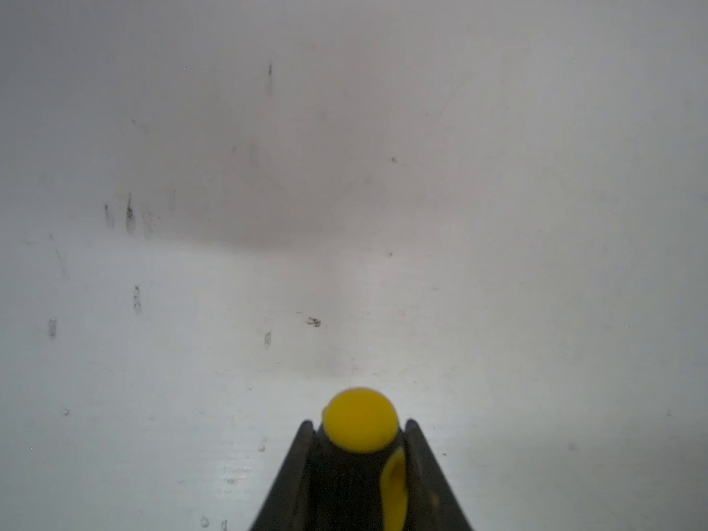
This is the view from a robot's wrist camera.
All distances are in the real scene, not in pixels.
Point (x=18, y=28) and point (x=411, y=42): distance? Answer in a sentence. As the crow flies, point (x=18, y=28) to point (x=411, y=42) is 7.0 in.
Is the distance from the camera to point (x=18, y=28) smaller than the distance from the camera to point (x=671, y=252)? yes
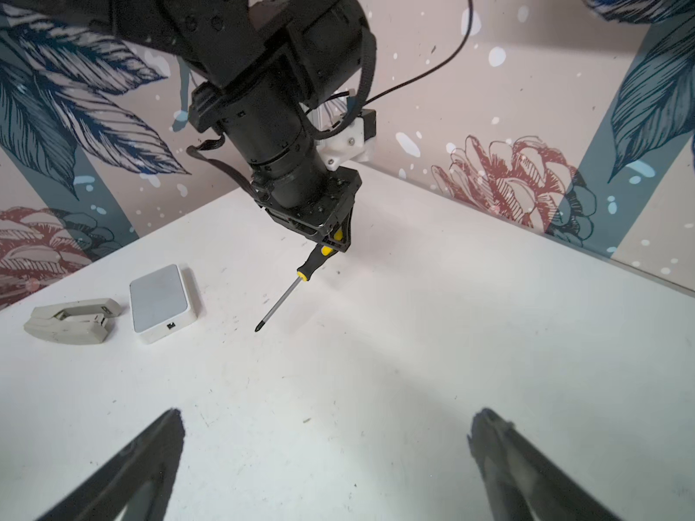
Point (x=293, y=36) and point (x=535, y=136): distance? Answer in a sentence. As the crow flies, point (x=293, y=36) to point (x=535, y=136) is 16.3 in.
Is the distance from the camera to point (x=235, y=382) smaller than the distance from the camera to point (x=535, y=136)? yes
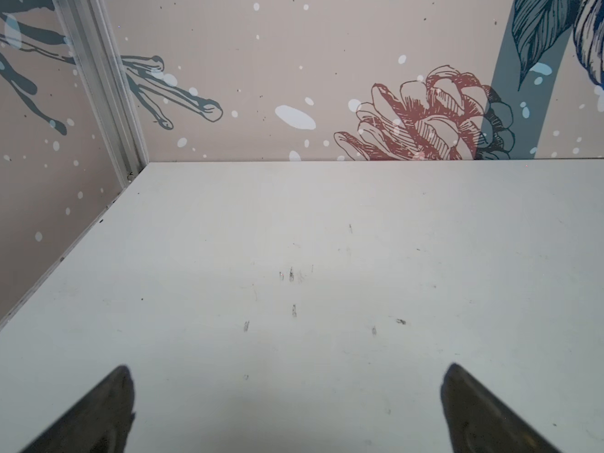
Point (x=342, y=443) and point (x=418, y=397): distance? Answer in a sentence. As the crow flies, point (x=342, y=443) to point (x=418, y=397) is 2.2 in.
Is the distance from the camera to point (x=443, y=394) smaller than the distance from the camera to point (x=342, y=443)? yes
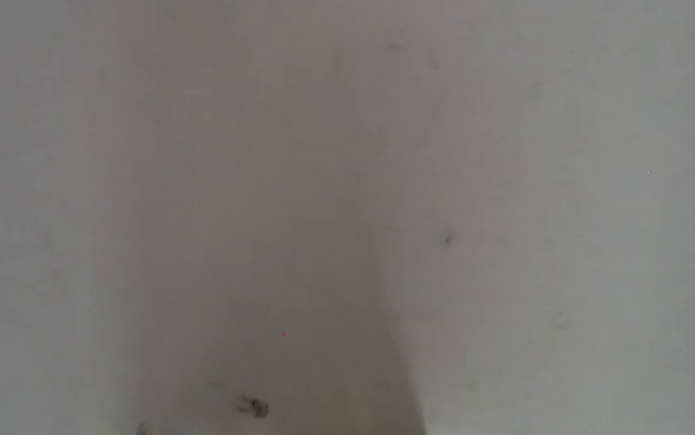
Point (x=489, y=329) and point (x=405, y=138): distance? Answer in a sentence. As the crow flies, point (x=489, y=329) to point (x=405, y=138) is 1.6 in.
